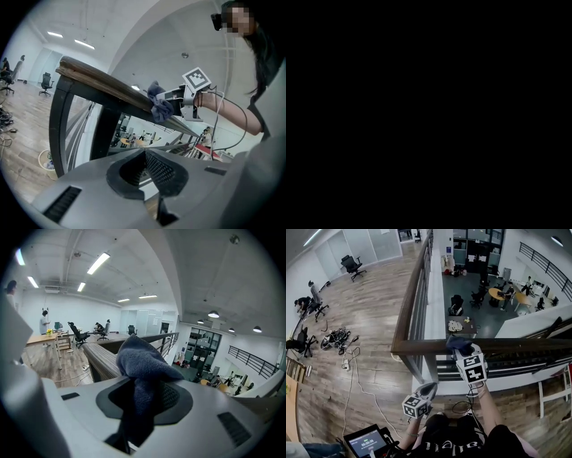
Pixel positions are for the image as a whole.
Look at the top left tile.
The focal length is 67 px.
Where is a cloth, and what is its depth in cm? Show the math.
Location: (159, 106)
Edges: (150, 85), (166, 119)
Apparent span = √((166 − 150)² + (119 − 85)²) = 38 px
Actual span ≈ 14.5 cm
Depth = focal length × actual span ÷ apparent span = 67 × 14.5 ÷ 38 = 25.6 cm
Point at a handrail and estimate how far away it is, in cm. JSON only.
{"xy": [102, 82], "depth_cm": 14.7}
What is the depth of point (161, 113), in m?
0.258
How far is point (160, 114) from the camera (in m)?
0.259
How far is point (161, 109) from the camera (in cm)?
24.6
